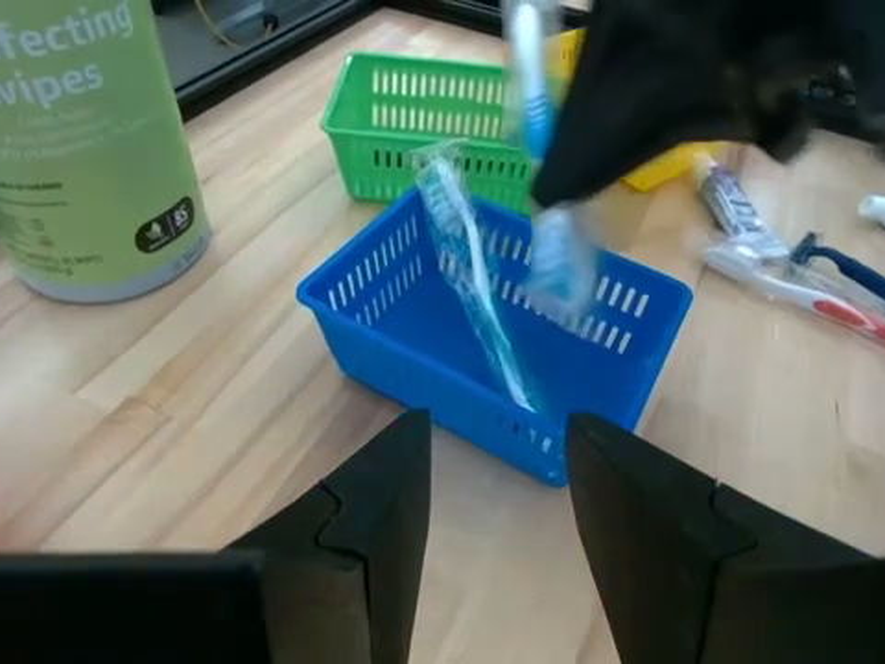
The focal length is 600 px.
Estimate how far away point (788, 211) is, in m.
0.437
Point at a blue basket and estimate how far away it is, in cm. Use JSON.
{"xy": [378, 296], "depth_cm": 31.6}
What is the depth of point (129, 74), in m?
0.260
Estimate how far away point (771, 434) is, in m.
0.300
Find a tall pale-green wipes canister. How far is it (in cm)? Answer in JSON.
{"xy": [30, 76], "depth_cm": 23.2}
